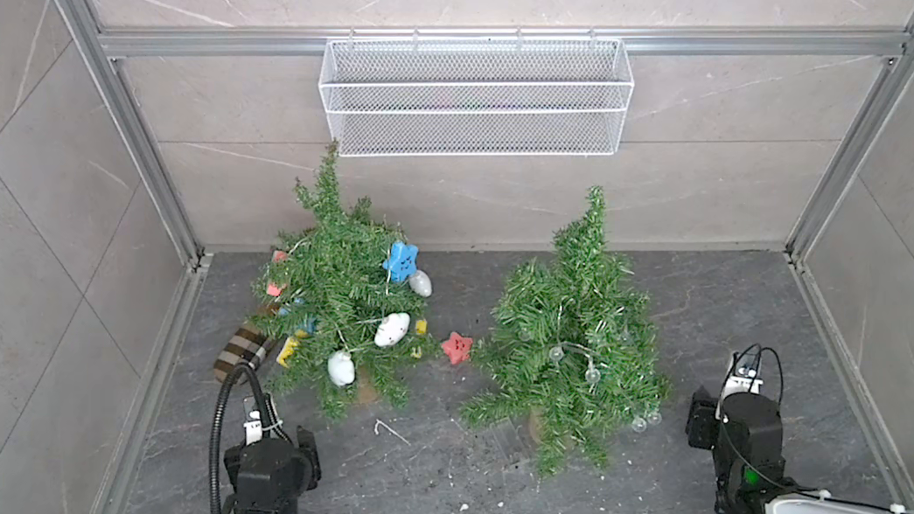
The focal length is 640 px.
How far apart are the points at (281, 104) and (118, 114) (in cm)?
25.1
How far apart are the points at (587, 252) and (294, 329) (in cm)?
41.3
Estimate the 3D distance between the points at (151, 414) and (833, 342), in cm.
118.9
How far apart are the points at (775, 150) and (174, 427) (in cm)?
109.9
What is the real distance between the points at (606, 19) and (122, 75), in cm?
74.0
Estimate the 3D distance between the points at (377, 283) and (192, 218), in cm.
59.5
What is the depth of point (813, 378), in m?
1.054
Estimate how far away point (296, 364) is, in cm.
85.4
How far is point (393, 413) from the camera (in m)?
1.003
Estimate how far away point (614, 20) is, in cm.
93.1
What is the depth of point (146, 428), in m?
1.011
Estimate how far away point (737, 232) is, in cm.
125.3
